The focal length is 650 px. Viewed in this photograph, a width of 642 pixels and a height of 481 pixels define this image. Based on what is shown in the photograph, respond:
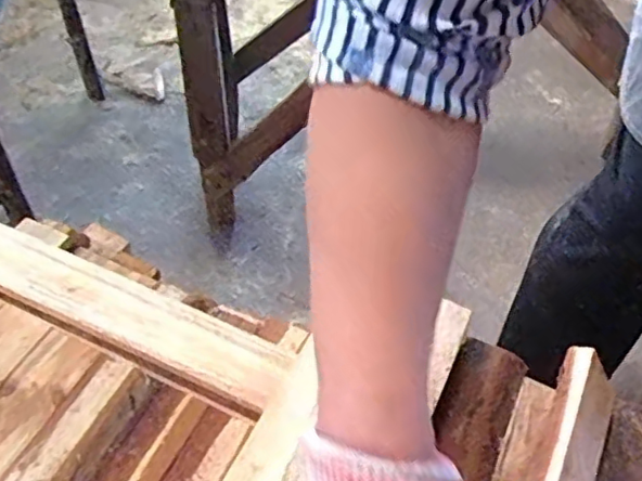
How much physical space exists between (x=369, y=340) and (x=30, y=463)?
0.330 meters

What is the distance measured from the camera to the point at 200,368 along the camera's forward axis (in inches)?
19.59

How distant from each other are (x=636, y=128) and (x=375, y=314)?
31.4 centimetres

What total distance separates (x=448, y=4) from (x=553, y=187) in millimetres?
1095

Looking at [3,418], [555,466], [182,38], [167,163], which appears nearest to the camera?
[555,466]

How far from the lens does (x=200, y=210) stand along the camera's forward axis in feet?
3.736

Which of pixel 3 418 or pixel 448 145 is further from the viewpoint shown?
pixel 3 418

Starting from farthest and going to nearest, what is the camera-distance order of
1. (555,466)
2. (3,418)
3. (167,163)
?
(167,163), (3,418), (555,466)

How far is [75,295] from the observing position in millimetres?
534

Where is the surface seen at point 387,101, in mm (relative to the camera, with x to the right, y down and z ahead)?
(28, -58, 271)

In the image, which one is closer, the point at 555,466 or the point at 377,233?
the point at 377,233

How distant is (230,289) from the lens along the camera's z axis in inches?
39.95

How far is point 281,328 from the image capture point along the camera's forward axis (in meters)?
0.562

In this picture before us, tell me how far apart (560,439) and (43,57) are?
1.445 meters

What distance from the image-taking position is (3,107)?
133.3cm

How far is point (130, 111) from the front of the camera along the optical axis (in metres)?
1.336

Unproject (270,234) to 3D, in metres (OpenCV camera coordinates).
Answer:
(-0.083, -0.010, 1.084)

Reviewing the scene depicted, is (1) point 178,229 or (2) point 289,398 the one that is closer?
(2) point 289,398

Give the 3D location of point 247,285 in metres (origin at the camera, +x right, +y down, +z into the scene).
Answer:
(-0.114, 0.070, 1.017)

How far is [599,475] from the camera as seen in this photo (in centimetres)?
40.9

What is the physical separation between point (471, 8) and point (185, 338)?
0.346 m

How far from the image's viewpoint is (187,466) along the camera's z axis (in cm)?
48.4

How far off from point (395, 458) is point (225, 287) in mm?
774
